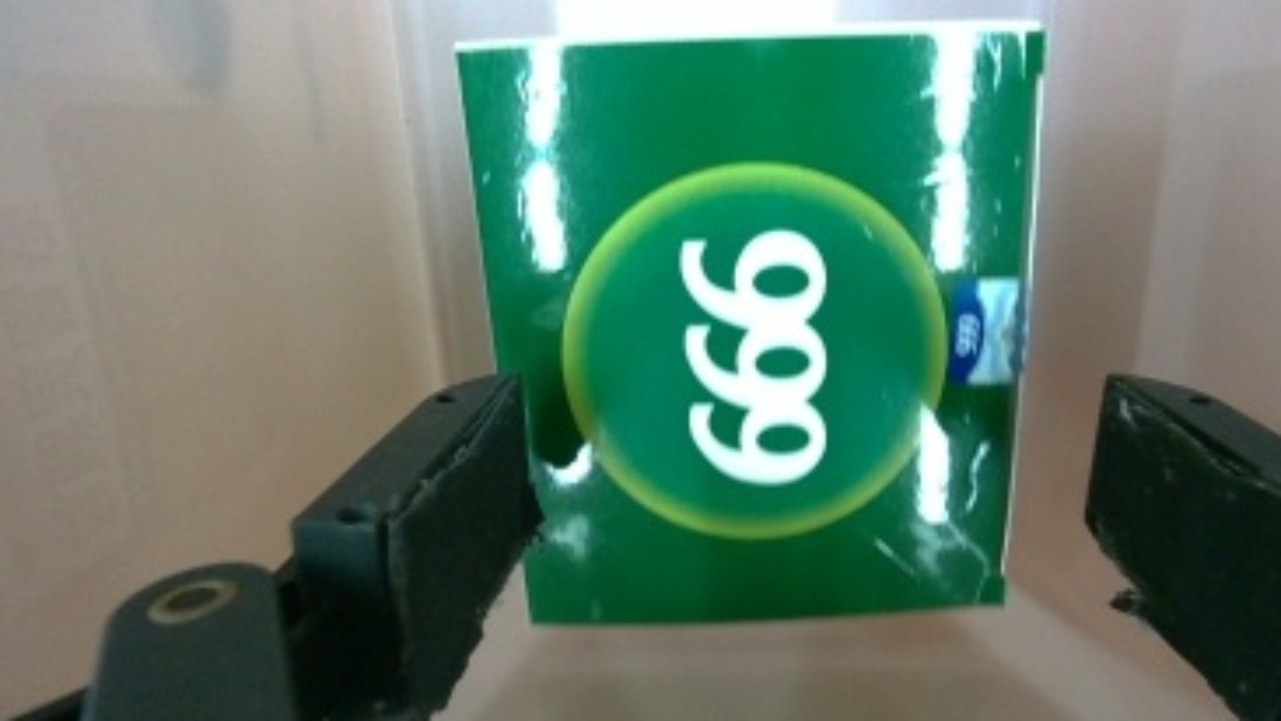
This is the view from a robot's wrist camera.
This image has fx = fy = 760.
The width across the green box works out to 7.0 centimetres.
